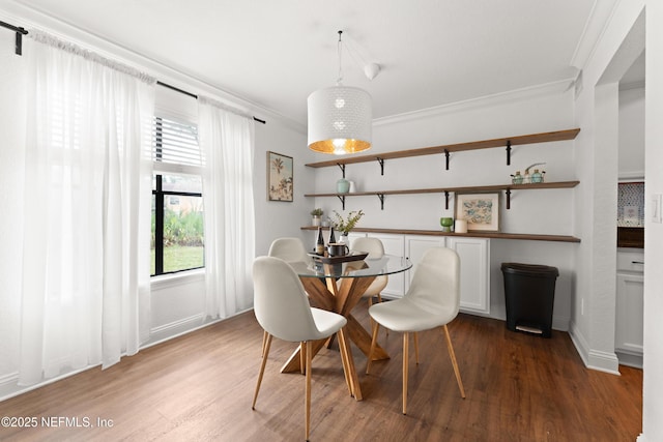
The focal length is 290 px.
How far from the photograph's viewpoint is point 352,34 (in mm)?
2189

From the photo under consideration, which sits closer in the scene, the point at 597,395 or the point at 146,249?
the point at 597,395

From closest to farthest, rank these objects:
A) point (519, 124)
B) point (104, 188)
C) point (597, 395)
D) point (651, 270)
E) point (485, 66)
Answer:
point (651, 270) → point (597, 395) → point (104, 188) → point (485, 66) → point (519, 124)

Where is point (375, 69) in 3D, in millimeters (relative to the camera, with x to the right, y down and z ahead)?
(401, -1378, 2607)

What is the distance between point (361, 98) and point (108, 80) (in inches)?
79.9

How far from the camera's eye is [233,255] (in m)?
3.29

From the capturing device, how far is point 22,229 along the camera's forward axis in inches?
76.0

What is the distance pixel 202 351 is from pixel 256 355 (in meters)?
0.52

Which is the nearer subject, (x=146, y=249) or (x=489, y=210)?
(x=146, y=249)

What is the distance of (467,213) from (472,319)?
1248mm

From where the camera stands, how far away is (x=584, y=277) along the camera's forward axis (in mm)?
2486

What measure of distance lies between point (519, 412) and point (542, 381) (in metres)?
0.50

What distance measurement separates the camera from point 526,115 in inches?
128

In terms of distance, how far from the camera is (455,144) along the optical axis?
3445mm

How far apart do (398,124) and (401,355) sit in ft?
9.86

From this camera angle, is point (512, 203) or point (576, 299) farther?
point (512, 203)

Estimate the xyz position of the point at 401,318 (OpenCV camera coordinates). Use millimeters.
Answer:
(474, 660, 1938)

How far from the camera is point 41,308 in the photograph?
6.43 ft

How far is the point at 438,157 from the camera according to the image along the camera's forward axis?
3.76 metres

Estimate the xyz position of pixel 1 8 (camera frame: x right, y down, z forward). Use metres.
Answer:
(-2.11, -1.36, 1.83)

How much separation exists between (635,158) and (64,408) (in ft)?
15.5

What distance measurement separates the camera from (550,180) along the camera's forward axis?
3123 millimetres

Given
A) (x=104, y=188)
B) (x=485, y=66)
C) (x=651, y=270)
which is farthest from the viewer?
(x=485, y=66)
